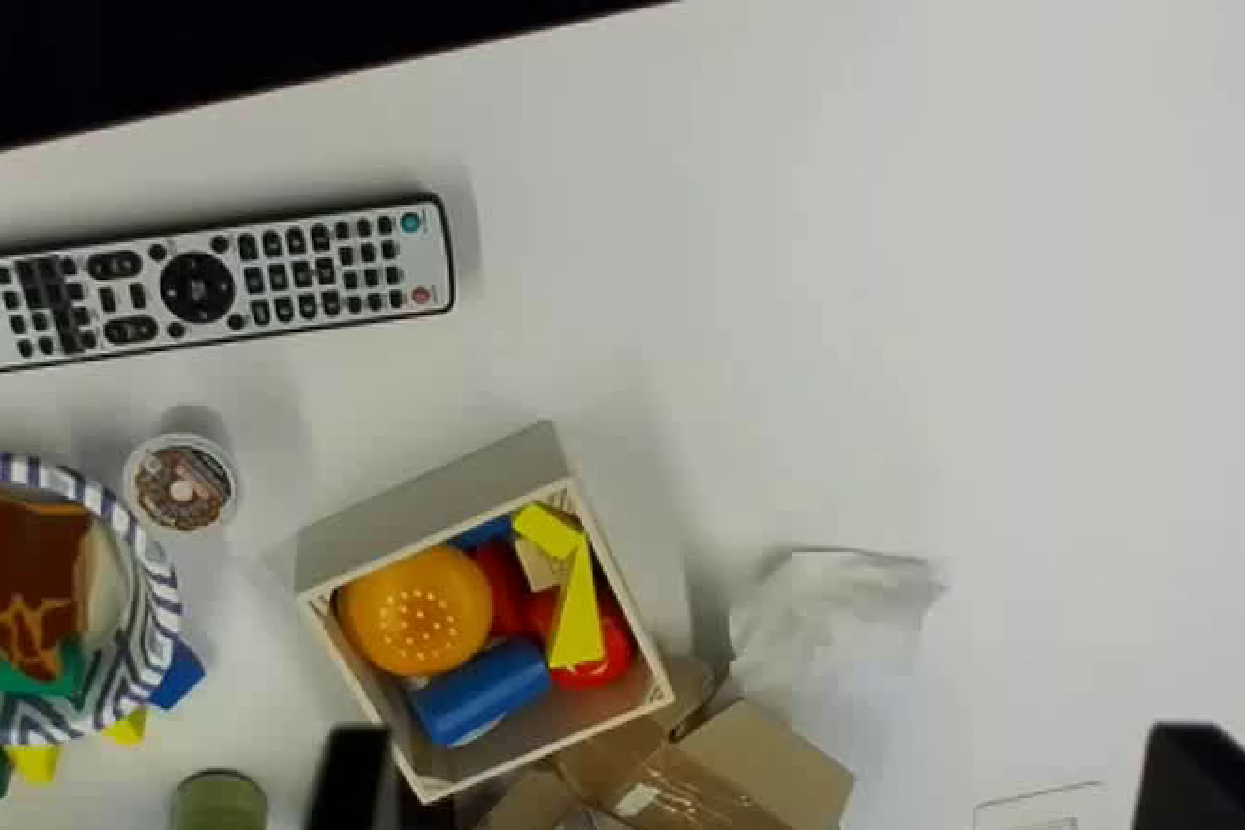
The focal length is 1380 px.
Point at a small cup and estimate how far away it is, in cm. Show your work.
Position in the image: (181, 483)
Endpoints: (120, 479), (237, 486)
Apparent span = sqrt((237 - 120)**2 + (486 - 479)**2) = 117 px
True span ~ 4.8 cm
Depth = focal length * true span / apparent span = 1380 * 4.8 / 117 = 56.6 cm
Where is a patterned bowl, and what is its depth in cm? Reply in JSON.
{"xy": [145, 560], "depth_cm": 60.1}
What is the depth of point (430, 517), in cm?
60.3
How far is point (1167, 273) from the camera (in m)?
0.629
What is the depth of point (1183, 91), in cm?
58.6
